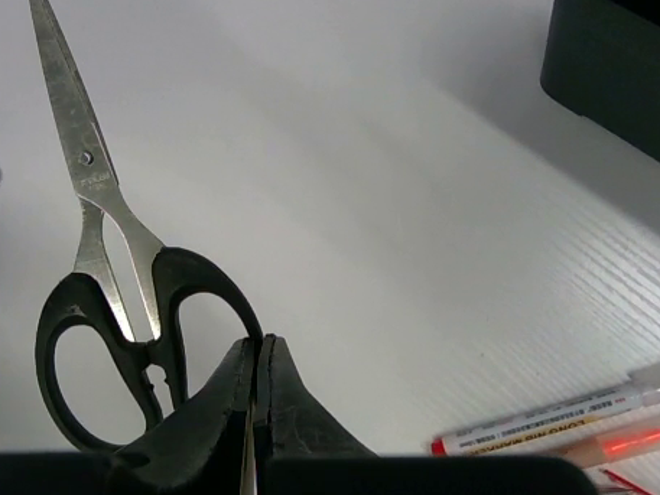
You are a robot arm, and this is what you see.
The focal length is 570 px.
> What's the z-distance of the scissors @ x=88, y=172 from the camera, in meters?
about 0.135 meters
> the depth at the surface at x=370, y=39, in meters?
about 0.319 meters
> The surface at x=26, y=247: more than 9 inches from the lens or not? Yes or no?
yes
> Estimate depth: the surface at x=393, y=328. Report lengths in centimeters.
about 29.0 centimeters
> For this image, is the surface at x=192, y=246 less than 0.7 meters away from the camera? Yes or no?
yes
